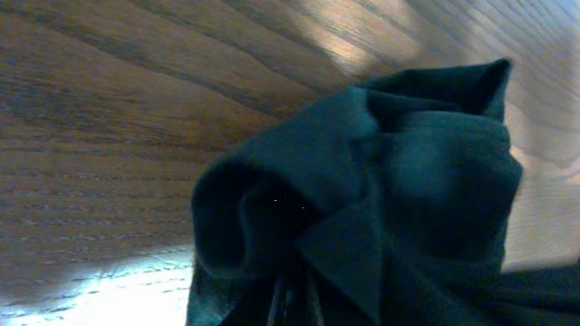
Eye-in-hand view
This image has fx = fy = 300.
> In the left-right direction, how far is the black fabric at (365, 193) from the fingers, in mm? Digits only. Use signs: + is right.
31
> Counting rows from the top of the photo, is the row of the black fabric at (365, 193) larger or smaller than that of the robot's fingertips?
smaller
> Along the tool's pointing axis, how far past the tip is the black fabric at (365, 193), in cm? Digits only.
3.3
